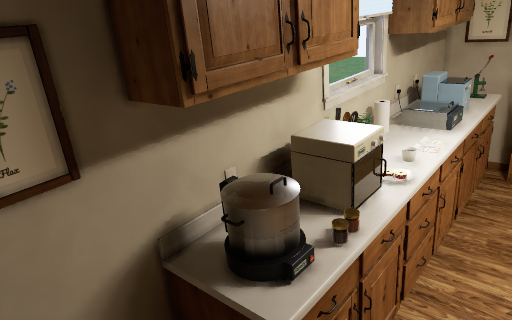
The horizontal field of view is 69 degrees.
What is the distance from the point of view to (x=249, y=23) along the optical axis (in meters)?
1.244

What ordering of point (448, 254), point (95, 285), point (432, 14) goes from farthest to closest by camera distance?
point (448, 254) > point (432, 14) > point (95, 285)

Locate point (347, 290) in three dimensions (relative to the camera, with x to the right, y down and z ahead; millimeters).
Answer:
(381, 544, 1558)

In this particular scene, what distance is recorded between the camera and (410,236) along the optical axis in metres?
2.120

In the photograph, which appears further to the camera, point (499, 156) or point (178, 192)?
point (499, 156)

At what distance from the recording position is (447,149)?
2378 mm

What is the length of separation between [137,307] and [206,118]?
0.829m

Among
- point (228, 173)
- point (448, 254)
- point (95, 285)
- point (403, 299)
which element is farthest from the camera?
point (448, 254)

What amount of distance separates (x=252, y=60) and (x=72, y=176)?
70.8cm

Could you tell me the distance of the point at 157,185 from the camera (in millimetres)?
1485

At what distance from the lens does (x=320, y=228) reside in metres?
1.667

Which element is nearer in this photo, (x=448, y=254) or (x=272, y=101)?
(x=272, y=101)

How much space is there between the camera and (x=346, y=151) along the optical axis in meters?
1.654

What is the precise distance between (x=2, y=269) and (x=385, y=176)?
5.864 ft

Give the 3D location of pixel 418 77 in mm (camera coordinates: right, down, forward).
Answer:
(1547, -785, 3559)

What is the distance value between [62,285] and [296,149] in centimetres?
113.3

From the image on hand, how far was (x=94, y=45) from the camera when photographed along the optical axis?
1201 mm

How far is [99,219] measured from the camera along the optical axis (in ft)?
4.336

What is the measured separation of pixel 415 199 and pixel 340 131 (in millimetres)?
641

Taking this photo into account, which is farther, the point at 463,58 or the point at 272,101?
the point at 463,58

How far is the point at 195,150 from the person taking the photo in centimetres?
160.3

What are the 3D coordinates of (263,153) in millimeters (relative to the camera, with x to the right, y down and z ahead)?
(39, -34, 1963)

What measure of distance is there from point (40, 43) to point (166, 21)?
1.207ft
